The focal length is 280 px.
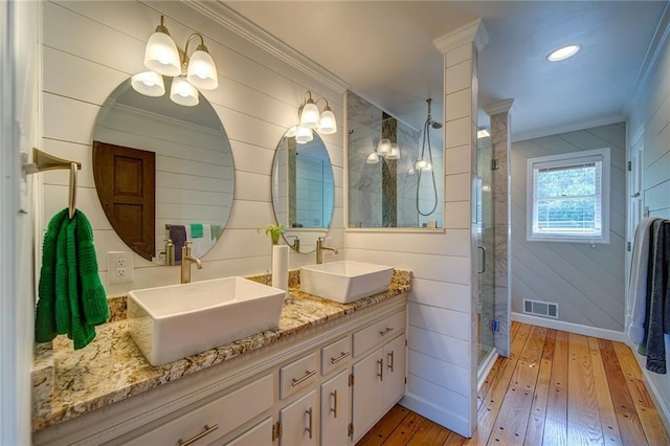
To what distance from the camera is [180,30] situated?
4.51 ft

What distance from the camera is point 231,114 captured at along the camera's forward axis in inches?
61.6

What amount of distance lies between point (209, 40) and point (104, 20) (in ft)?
1.52

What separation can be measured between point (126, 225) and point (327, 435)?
4.41ft

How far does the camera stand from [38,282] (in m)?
0.83

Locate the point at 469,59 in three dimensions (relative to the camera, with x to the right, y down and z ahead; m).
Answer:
(0.80, -0.98, 1.64)

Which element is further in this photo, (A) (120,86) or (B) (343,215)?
(B) (343,215)

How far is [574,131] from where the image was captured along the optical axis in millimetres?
3230

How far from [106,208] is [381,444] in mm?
1896

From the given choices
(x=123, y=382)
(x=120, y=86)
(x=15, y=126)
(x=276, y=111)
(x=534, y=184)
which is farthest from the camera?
(x=534, y=184)

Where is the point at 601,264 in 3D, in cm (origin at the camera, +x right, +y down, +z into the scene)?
(300, 47, 310)

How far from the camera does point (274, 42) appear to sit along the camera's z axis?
171 centimetres

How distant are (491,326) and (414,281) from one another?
1467mm

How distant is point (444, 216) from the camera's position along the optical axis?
1.76 m

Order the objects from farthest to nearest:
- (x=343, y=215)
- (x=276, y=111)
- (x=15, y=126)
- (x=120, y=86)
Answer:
(x=343, y=215) > (x=276, y=111) > (x=120, y=86) > (x=15, y=126)

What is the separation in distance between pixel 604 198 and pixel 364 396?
345cm

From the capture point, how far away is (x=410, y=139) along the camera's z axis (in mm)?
2812

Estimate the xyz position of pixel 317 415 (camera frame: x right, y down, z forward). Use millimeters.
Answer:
(-81, 899, 1288)

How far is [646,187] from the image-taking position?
213 centimetres

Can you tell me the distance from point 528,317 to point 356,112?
3.33 m

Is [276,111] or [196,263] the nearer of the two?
[196,263]

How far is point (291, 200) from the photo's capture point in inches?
74.5
